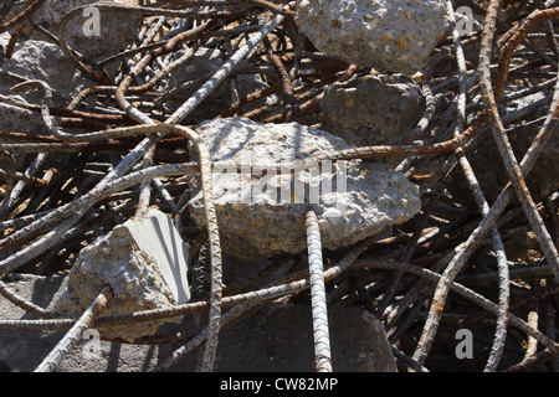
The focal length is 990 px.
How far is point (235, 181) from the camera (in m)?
1.341
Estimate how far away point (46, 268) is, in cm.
172.1
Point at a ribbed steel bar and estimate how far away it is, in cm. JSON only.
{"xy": [318, 295], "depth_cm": 117.8}
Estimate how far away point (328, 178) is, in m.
1.358
